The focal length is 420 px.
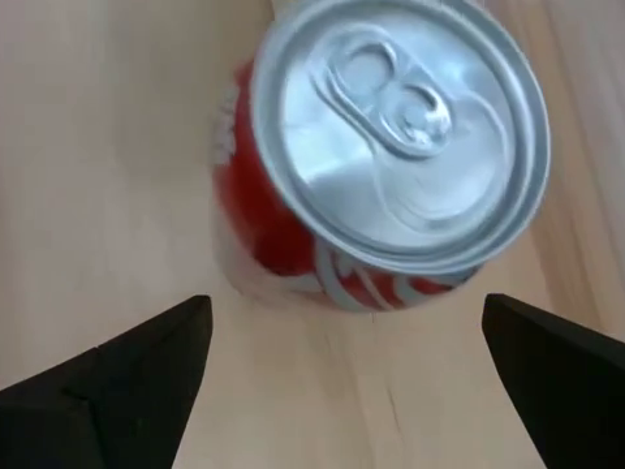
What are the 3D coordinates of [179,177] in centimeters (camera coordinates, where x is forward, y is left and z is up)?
(18.3, 5.8, 2.4)

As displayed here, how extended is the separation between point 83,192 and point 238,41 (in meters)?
0.098

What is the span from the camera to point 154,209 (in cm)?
17.8

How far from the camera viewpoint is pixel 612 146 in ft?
0.791

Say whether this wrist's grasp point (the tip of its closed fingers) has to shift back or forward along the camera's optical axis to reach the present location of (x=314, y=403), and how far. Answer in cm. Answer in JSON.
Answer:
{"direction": "forward", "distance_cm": 7.0}

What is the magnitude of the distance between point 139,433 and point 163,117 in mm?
147

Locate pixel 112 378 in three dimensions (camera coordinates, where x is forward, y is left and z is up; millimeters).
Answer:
(64, 30, -22)

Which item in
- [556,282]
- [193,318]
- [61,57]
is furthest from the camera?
[556,282]

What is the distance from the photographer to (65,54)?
18.1 cm

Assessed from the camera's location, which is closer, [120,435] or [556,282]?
[120,435]

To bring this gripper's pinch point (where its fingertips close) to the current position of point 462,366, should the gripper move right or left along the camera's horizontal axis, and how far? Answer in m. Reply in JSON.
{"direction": "right", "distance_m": 0.059}

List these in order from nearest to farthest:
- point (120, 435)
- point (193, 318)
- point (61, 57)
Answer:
point (120, 435), point (193, 318), point (61, 57)

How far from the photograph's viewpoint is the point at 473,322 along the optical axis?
0.664ft

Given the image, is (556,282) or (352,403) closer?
(352,403)

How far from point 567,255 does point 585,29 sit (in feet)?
0.463

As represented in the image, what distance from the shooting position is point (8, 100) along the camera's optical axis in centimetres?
17.3

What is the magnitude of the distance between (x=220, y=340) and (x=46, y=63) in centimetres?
13.8

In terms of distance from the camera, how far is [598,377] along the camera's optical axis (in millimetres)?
69

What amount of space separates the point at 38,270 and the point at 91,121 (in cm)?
6.5

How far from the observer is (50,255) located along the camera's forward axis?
16.6cm

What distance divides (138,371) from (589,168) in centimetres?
25.3

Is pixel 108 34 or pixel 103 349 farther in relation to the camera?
pixel 108 34

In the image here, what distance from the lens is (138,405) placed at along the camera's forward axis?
0.232 feet

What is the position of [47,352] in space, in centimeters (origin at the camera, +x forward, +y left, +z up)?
(16.1, 10.1, -4.5)

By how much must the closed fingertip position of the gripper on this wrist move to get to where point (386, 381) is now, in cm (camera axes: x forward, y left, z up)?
(7.9, -2.2, -4.6)

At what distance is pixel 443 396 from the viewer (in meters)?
0.193

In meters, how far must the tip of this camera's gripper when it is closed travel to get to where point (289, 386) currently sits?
0.085
